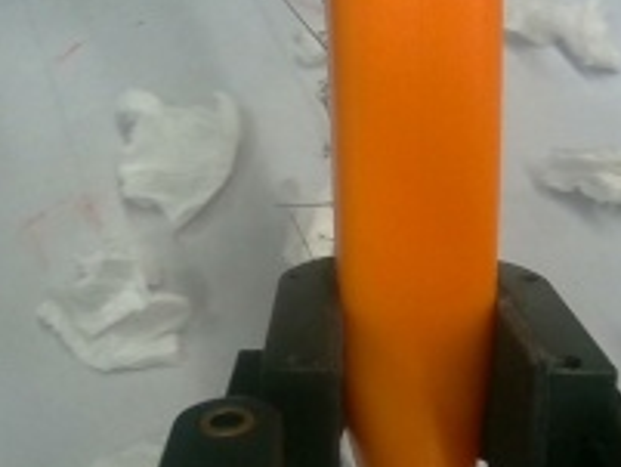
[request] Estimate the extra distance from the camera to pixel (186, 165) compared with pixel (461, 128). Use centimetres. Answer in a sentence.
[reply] Pixel (186, 165) is farther from the camera than pixel (461, 128) by 17.2 cm.
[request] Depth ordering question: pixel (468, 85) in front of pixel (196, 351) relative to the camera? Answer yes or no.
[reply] yes
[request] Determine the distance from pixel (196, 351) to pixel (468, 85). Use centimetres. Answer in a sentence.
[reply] In the real scene, pixel (196, 351) and pixel (468, 85) are separated by 16.0 cm, point to point.
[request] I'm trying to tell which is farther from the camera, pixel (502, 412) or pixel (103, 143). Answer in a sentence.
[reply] From the camera's viewpoint, the farther of pixel (502, 412) and pixel (103, 143) is pixel (103, 143).
